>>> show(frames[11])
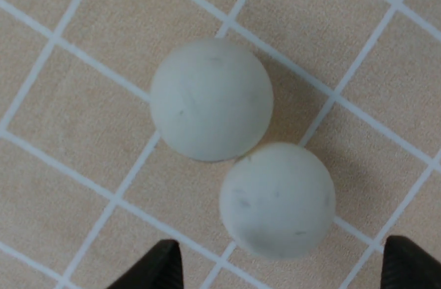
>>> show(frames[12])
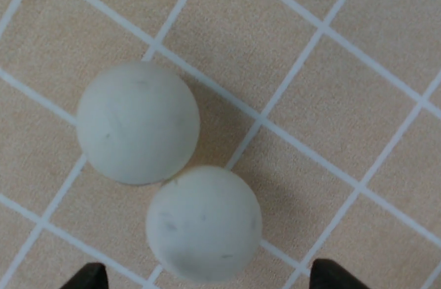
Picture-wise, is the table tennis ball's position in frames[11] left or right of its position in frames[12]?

right

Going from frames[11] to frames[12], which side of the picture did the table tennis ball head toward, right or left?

left

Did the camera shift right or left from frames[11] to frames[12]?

right

